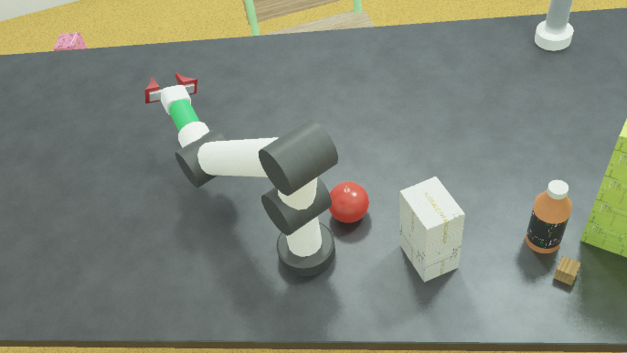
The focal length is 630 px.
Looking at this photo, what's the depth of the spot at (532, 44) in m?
The spot at (532, 44) has a depth from the camera of 1.48 m.
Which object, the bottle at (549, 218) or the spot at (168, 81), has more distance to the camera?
As for the bottle at (549, 218) and the spot at (168, 81), the farther away is the spot at (168, 81).
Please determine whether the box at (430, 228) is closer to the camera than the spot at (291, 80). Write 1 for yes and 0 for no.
1
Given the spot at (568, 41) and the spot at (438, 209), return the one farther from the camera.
Between the spot at (568, 41) and the spot at (438, 209), the more distant from the lens is the spot at (568, 41).
